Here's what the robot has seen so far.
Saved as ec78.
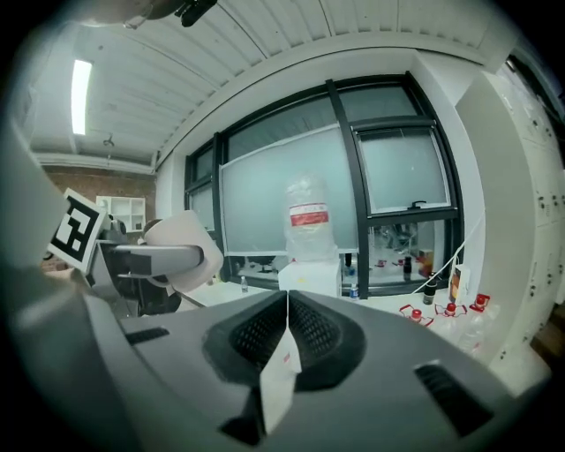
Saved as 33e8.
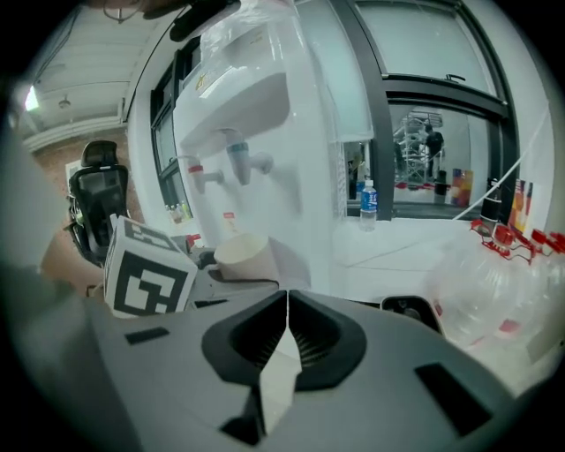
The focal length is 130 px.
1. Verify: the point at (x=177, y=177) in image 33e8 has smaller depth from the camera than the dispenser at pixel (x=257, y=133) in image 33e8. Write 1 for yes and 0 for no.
0
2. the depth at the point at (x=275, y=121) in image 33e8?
0.14 m
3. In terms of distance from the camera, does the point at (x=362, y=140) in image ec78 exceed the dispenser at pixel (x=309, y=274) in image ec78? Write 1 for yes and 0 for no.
1
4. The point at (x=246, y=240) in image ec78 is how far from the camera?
1.53 m
